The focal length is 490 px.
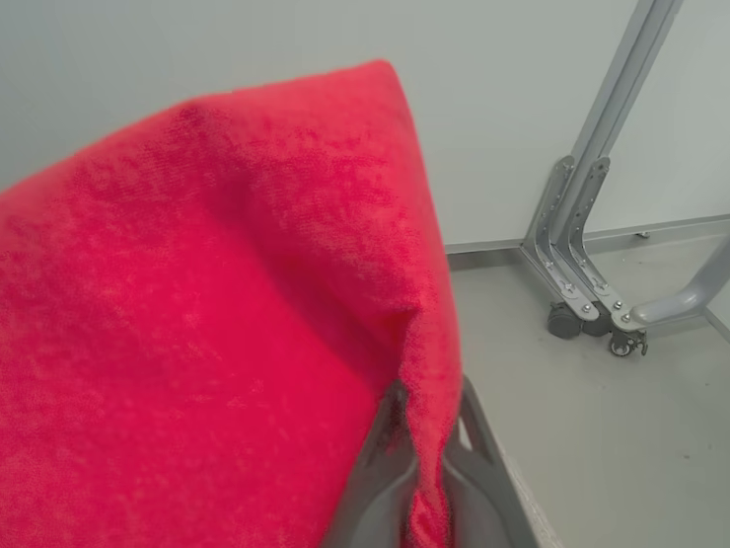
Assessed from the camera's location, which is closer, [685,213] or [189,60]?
[189,60]

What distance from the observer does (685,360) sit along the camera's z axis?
77.5 cm

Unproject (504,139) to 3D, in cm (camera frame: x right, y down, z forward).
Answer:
(20.9, -20.1, 74.8)

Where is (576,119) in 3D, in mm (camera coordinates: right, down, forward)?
(328, -240, 765)

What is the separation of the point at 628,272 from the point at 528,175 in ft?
1.10

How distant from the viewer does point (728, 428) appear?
0.68m

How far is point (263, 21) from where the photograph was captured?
55.7 centimetres

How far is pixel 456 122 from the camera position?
706mm

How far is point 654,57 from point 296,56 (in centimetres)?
51.8

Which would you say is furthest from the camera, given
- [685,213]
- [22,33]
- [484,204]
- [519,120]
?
[685,213]

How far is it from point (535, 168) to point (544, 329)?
265mm

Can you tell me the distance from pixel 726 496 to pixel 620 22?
2.206 ft

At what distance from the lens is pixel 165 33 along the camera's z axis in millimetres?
537

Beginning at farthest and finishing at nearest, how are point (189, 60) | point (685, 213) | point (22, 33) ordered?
point (685, 213), point (189, 60), point (22, 33)

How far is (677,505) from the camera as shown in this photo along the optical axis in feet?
1.86

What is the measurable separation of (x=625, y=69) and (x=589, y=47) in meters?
0.08

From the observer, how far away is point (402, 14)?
0.59 meters

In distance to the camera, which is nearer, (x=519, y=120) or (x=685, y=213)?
(x=519, y=120)

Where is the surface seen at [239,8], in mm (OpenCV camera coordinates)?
(-125, -264, 543)

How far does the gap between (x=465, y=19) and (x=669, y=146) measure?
49.4 centimetres

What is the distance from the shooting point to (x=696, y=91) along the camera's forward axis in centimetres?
79.7

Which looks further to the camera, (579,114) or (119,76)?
(579,114)

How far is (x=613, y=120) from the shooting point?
77.8 centimetres
